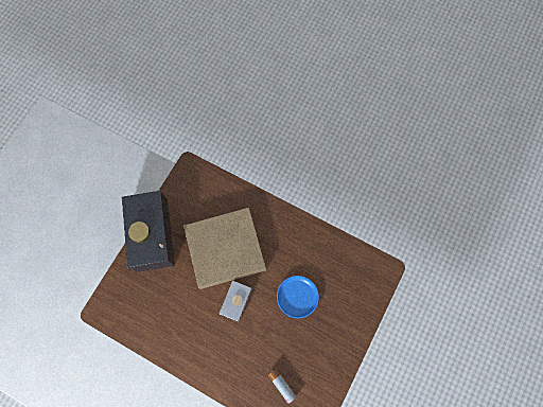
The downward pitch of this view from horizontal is 74 deg.
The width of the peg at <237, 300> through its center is 2.2 cm.
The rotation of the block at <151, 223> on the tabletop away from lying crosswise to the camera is 80 deg.
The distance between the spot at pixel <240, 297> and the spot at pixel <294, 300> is 11.9 cm.
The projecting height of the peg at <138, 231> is 1.5 cm.
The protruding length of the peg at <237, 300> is 0.7 cm.
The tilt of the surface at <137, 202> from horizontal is 0 deg.
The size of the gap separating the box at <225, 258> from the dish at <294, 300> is 4.5 cm.
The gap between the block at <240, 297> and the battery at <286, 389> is 12.1 cm.
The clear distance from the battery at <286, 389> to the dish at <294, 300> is 10.9 cm.
